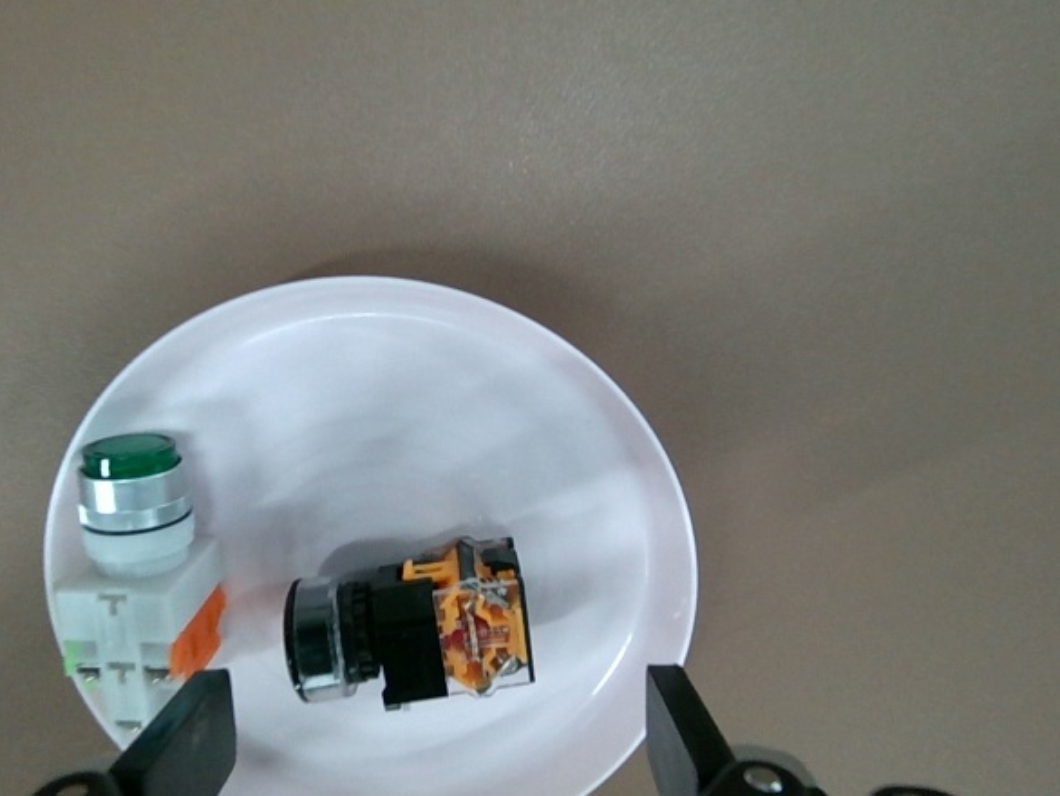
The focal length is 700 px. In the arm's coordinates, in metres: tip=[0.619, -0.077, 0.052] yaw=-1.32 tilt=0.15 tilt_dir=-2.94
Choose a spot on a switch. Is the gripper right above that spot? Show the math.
Switch: pixel (409, 639)
Spot straight below the gripper: (445, 610)
Error right in the image ≈ -0.010 m
Error up in the image ≈ -0.008 m
Image right, in the arm's axes = (cos(yaw), sin(yaw)) = (cos(-1.32), sin(-1.32)) = (0.248, -0.969)
Image up, in the arm's axes = (-sin(yaw), cos(yaw)) = (0.969, 0.248)
Move = error right · image right + error up · image up = -0.010 · (0.248, -0.969) + (-0.008) · (0.969, 0.248) = (-0.010, 0.008) m
New position = tip + move = (0.619, -0.077) + (-0.010, 0.008) = (0.609, -0.069) m
Length of the move = √((-0.010)² + 0.008²) = 0.013 m
Lined up (within 0.02 m)? 0.013 < 0.02, so yes
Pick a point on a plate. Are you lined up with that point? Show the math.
Plate: pixel (371, 404)
Spot straight below the gripper: (445, 610)
Error right in the image ≈ -0.022 m
Error up in the image ≈ 0.053 m
Image right, in the arm's axes = (cos(yaw), sin(yaw)) = (cos(-1.32), sin(-1.32)) = (0.248, -0.969)
Image up, in the arm's axes = (-sin(yaw), cos(yaw)) = (0.969, 0.248)
Move = error right · image right + error up · image up = -0.022 · (0.248, -0.969) + 0.053 · (0.969, 0.248) = (0.046, 0.034) m
New position = tip + move = (0.619, -0.077) + (0.046, 0.034) = (0.665, -0.043) m
Length of the move = √(0.046² + 0.034²) = 0.057 m
Lined up (within 0.02 m)? 0.057 ≥ 0.02, so no
